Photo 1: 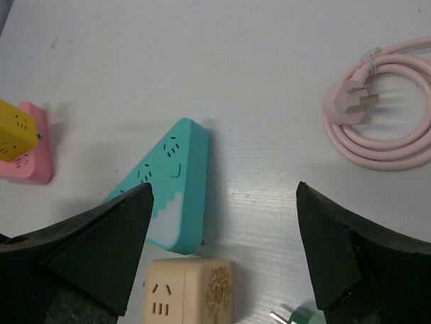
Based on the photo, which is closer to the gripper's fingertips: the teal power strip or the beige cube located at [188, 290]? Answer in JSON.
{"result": "beige cube"}

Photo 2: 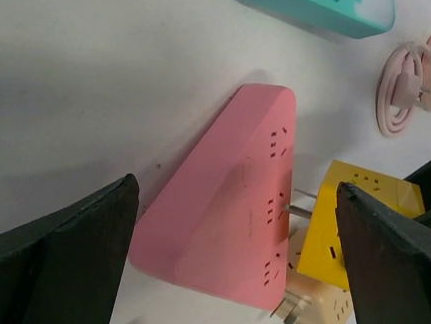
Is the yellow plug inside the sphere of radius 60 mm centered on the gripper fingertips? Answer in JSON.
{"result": false}

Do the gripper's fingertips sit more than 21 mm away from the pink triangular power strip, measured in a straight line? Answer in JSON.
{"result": true}

